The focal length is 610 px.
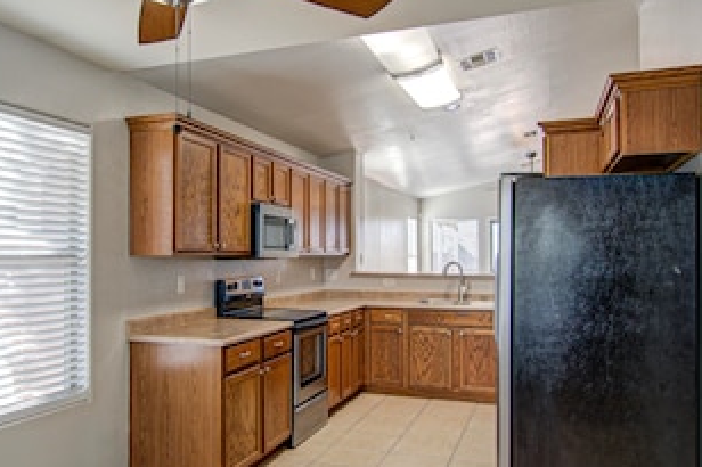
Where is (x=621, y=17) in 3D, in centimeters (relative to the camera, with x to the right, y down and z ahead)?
(153, -125, 383)

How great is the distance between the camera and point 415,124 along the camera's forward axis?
19.6ft

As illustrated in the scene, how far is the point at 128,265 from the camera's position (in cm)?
351

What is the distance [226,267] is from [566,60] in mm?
2908

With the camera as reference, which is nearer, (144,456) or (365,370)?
(144,456)

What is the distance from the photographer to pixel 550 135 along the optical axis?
12.4 feet

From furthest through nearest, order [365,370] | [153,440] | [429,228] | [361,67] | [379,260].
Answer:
[429,228], [379,260], [365,370], [361,67], [153,440]

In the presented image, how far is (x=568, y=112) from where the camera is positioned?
6448mm

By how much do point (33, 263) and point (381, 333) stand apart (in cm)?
368

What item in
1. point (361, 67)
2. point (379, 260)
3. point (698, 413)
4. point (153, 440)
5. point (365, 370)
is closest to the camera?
point (698, 413)

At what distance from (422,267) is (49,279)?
10.2 metres

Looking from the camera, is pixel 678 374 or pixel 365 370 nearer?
pixel 678 374

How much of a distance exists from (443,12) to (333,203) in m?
3.64

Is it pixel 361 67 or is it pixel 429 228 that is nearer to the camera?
pixel 361 67

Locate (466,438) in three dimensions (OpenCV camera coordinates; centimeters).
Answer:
(81, 151, 461)

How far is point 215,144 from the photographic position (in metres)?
3.94

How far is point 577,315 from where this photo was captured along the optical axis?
116 inches

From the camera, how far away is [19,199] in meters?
2.77

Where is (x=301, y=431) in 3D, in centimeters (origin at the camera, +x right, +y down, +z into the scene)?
(-37, 141, 432)

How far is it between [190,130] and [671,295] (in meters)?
2.61

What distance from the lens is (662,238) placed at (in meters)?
2.86

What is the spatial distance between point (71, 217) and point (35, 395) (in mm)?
929

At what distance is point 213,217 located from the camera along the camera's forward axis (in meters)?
3.90
